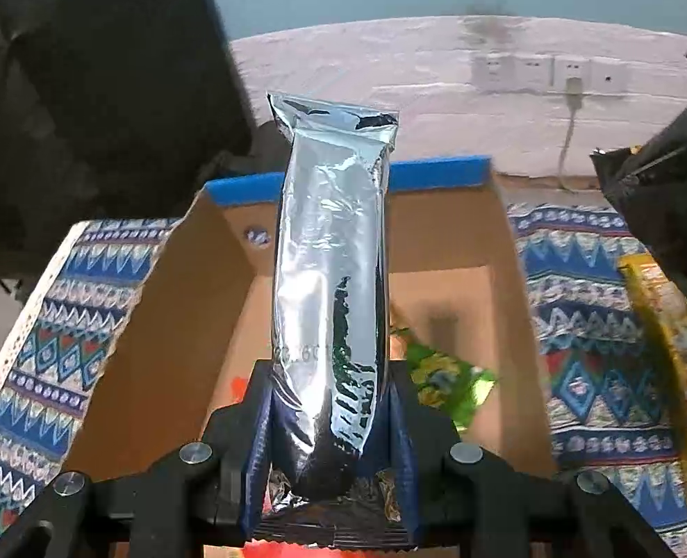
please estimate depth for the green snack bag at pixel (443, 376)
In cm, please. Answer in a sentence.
The range from the camera to the green snack bag at pixel (443, 376) is 29.9 cm.
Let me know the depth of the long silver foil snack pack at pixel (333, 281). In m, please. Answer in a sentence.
The distance between the lens and the long silver foil snack pack at pixel (333, 281) is 0.112 m.
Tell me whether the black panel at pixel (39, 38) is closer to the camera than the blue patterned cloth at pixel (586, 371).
no
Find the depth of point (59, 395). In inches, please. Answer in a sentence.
From where the picture was taken, point (59, 395) is about 14.0 in away.
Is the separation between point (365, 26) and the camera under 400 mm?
no
